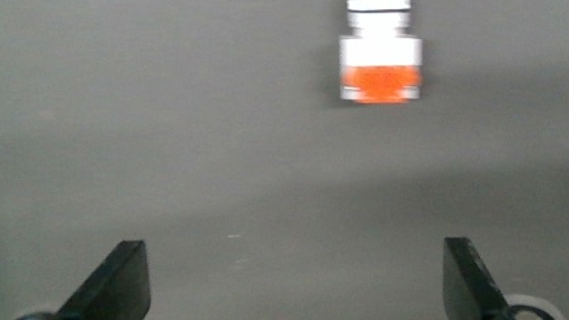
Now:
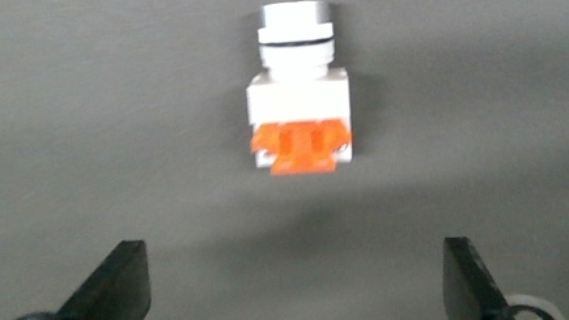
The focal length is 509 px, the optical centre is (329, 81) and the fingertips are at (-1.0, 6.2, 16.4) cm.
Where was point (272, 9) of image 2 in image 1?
out of view
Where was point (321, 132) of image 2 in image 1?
[394, 75]
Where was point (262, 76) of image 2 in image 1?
[353, 34]
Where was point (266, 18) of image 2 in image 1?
out of view
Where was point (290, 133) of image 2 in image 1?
[370, 74]
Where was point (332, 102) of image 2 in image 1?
[407, 54]
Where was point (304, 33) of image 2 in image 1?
[389, 4]
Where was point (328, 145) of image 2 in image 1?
[400, 85]
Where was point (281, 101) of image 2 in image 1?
[370, 51]
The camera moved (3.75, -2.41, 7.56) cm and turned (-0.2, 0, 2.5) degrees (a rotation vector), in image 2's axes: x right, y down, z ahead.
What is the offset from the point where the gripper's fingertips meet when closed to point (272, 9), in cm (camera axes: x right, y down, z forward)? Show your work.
Same point in image 1: out of view, so can't triangulate
Estimated depth ~ 18.5 cm
Right of the camera = (x - centre x) * depth / focal length = (272 - 329) * 18.5 / 509 = -2.1 cm
Down from the camera = (y - centre y) * depth / focal length = (9 - 81) * 18.5 / 509 = -2.6 cm
From the fingertips = (right, down, depth) - fingertips = (-2.1, -2.6, 18.5) - (-1.0, 6.2, 16.4) = (-1.1, -8.8, 2.1) cm
If I closed now, would that point be between the fingertips? no
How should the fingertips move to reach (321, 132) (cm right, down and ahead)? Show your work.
Same point in image 1: (394, 75)
Lens distortion: small
Corrected for the turn = (394, 75) rotated by (0.2, 0, -2.5) degrees = (394, 70)
Shift in x = 394 - 321 = 73 px
Pixels from centre = 394 - 329 = 65 px
Depth = (focal length * move right - pixels from centre * move ahead) / shift = (509 * 3.75 - 65 * 7.56) / 73 = (1908.75 - 491.4) / 73 = 1417.35 / 73 = 19.4 cm
Right of the camera = (x - centre x) * depth / focal length = (321 - 329) * 19.4 / 509 = -0.3 cm
Down from the camera = (y - centre y) * depth / focal length = (132 - 81) * 19.4 / 509 = 1.9 cm
From the fingertips = (right, down, depth) - fingertips = (-0.3, 1.9, 19.4) - (-1.0, 6.2, 16.4) = (0.7, -4.3, 3.0) cm
If I closed now, would that point be between the fingertips? no
